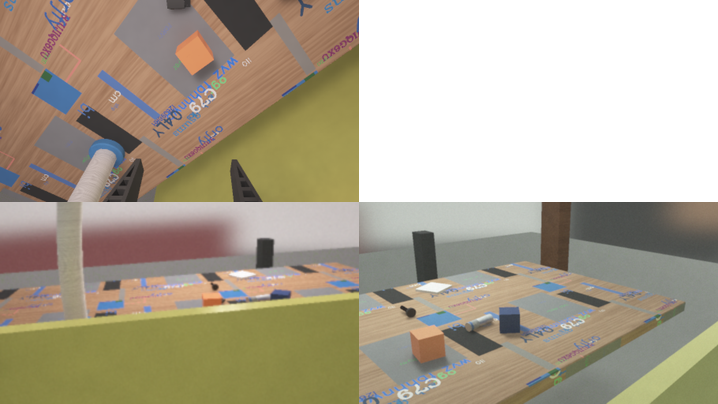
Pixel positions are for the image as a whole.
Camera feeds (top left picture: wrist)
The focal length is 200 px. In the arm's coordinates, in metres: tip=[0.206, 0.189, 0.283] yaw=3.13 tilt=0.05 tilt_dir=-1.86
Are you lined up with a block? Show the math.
Block: pixel (194, 53)
Where the gripper would land: (192, 54)
Offset right in the picture: about 0.004 m
Offset up in the picture: about 0.002 m
Picture right, in the arm's axes = (cos(yaw), sin(yaw)) = (cos(3.13), sin(3.13)) = (-1.000, 0.012)
Picture up, in the arm's axes = (-sin(yaw), cos(yaw)) = (-0.012, -1.000)
Move = offset right * picture right + offset up * picture up = 0.004 * (-1.000, 0.012) + 0.002 * (-0.012, -1.000) = (-0.004, -0.002) m
Goal = tip + move = (0.206, 0.189) + (-0.004, -0.002) = (0.202, 0.187) m
Distance to move = sqrt((-0.004)^2 + (-0.002)^2) = 0.004 m
Lined up (within 0.02 m)? 0.004 < 0.02, so yes
